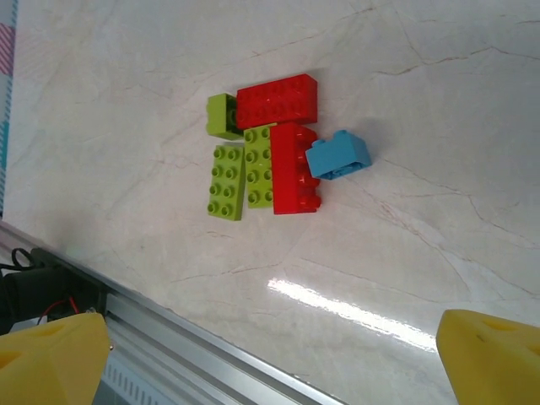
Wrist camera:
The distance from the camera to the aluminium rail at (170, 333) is 34.3 cm.
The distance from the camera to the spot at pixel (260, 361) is 28.0 cm.
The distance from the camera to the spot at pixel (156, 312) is 35.5 cm.
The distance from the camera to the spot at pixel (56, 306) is 42.5 cm.
